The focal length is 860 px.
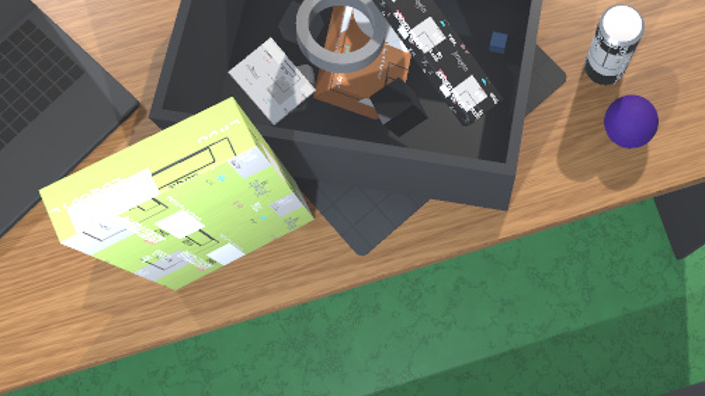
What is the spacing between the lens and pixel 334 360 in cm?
193.4

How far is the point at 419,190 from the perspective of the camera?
104.4 centimetres

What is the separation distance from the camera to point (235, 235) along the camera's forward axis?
0.997 meters

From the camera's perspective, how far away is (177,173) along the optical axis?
79.0 cm

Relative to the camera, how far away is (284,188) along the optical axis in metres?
0.928

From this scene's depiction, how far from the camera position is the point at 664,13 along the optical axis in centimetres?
109.7

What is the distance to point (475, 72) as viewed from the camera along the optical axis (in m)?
0.972

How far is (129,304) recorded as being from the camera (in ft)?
3.588

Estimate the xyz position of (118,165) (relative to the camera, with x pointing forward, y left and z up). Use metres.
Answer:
(0.798, 0.205, 0.030)

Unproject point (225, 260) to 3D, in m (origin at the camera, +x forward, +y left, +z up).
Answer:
(1.070, 0.151, -0.074)

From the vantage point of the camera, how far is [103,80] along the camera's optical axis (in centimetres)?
115.6

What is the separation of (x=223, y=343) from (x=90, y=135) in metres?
0.927

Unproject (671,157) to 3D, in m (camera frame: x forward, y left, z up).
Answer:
(1.051, -0.402, 0.050)
